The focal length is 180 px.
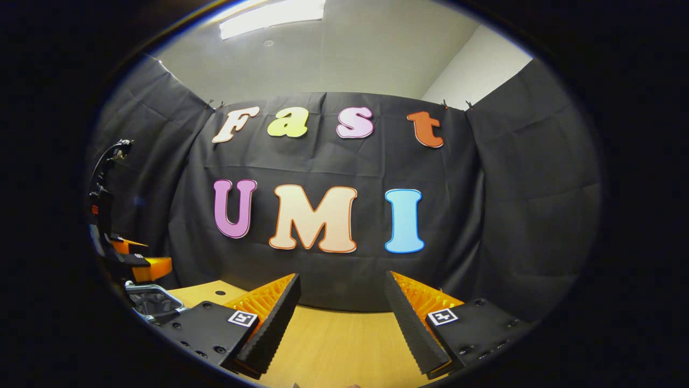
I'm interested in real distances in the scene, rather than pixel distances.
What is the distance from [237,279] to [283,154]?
2.507ft

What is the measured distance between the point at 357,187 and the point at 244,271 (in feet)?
2.34

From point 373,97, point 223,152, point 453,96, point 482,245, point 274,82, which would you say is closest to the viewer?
point 482,245

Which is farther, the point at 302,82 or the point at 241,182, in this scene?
the point at 302,82

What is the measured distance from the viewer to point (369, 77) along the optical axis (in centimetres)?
176.1

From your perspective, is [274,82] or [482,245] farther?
[274,82]

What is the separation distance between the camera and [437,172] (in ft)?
2.50

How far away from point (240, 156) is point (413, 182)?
905mm

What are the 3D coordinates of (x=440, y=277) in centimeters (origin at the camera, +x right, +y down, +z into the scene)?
(46.8, 43.9, 67.3)

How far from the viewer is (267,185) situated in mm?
750

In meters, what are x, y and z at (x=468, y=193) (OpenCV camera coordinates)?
(0.635, -0.030, 0.721)

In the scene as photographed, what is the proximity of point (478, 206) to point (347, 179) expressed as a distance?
70.2 cm

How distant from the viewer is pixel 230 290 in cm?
61.1

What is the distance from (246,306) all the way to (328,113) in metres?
1.04

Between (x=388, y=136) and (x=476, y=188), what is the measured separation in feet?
1.89

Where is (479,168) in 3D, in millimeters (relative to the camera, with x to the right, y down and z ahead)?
(755, -190, 735)

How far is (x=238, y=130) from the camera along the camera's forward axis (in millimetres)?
847

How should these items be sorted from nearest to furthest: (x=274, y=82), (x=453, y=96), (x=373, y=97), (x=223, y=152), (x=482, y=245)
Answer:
(x=482, y=245) < (x=223, y=152) < (x=373, y=97) < (x=453, y=96) < (x=274, y=82)

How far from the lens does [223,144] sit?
81.6 centimetres

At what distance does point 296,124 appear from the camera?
2.811 ft

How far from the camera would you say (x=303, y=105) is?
904mm

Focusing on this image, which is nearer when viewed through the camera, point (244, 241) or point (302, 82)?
point (244, 241)

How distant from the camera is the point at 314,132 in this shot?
84.3 centimetres
